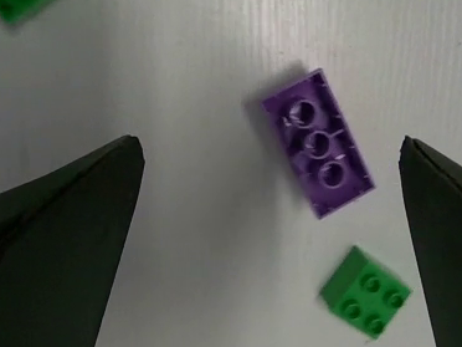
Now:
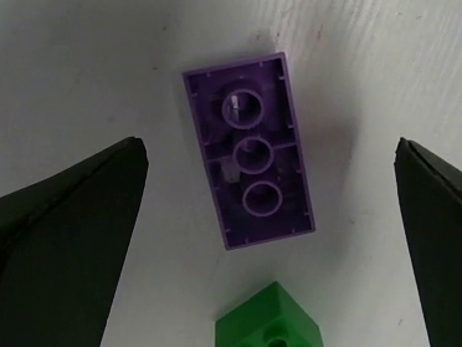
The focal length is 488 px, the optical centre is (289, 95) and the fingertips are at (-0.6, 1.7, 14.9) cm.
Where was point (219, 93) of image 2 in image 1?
[283, 108]
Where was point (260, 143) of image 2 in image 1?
[320, 135]
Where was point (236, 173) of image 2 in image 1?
[309, 162]
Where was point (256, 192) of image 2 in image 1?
[327, 171]
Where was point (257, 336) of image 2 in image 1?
[356, 286]
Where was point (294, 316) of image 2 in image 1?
[377, 264]
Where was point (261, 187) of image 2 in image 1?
[329, 166]
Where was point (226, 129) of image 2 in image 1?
[294, 132]
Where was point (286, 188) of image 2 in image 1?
[346, 162]
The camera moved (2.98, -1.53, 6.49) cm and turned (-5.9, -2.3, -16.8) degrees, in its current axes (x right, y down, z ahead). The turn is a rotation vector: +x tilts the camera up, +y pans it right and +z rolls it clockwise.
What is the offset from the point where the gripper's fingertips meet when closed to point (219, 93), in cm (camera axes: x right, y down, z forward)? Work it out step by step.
Match in image 1: (283, 108)
Lens distortion: small
With the camera's turn undone = (283, 108) rotated by (5.9, 2.3, 16.8) degrees = (306, 59)
Disparity in x = 306 - 219 = 87 px
Pixels from centre = 306 - 289 = 17 px
Depth = (focal length * move right - pixels from centre * move ahead) / disparity = (488 * 2.98 - 17 * 6.49) / 87 = (1454.24 - 110.33) / 87 = 1343.91 / 87 = 15.4 cm
Right of the camera = (x - centre x) * depth / focal length = (219 - 289) * 15.4 / 488 = -2.2 cm
Down from the camera = (y - centre y) * depth / focal length = (93 - 95) * 15.4 / 488 = -0.1 cm
Offset = (right, down, depth) - fingertips = (-2.2, -0.1, 15.4) - (-0.6, 1.7, 14.9) = (-1.6, -1.8, 0.5) cm
Would the fingertips close on that exact spot? no
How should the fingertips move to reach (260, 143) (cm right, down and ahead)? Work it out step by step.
Match in image 1: (320, 135)
Lens distortion: small
With the camera's turn undone = (320, 135) rotated by (5.9, 2.3, 16.8) degrees = (334, 96)
Disparity in x = 334 - 260 = 74 px
Pixels from centre = 334 - 289 = 45 px
Depth = (focal length * move right - pixels from centre * move ahead) / disparity = (488 * 2.98 - 45 * 6.49) / 74 = (1454.24 - 292.05) / 74 = 1162.19 / 74 = 15.7 cm
Right of the camera = (x - centre x) * depth / focal length = (260 - 289) * 15.7 / 488 = -0.9 cm
Down from the camera = (y - centre y) * depth / focal length = (143 - 95) * 15.7 / 488 = 1.5 cm
Offset = (right, down, depth) - fingertips = (-0.9, 1.5, 15.7) - (-0.6, 1.7, 14.9) = (-0.3, -0.2, 0.8) cm
Would the fingertips close on that exact spot? maybe
